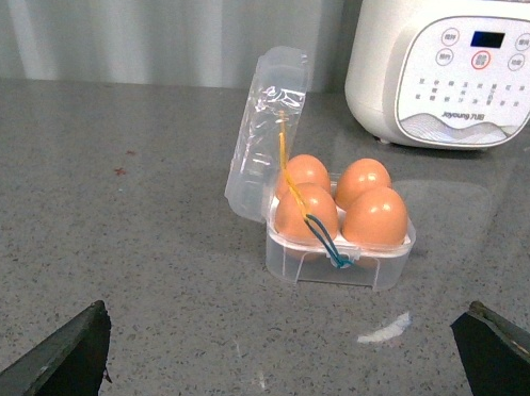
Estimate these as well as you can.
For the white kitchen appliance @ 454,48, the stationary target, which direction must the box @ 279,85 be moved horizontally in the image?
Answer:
right
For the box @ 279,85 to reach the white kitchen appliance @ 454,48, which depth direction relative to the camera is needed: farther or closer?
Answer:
farther
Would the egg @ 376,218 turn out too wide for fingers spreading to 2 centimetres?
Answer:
yes
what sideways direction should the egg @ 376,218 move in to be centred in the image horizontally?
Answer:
left
